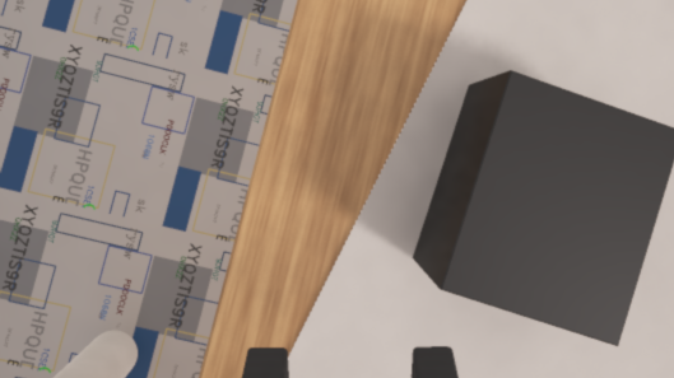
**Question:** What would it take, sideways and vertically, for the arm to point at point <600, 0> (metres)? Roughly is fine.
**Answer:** Correction is 0.17 metres to the right and 0.02 metres up.

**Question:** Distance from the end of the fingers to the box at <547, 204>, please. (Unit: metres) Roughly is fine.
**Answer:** It measures 0.19 metres.

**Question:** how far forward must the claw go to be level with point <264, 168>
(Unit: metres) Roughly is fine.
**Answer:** About 0.23 metres, forward only.

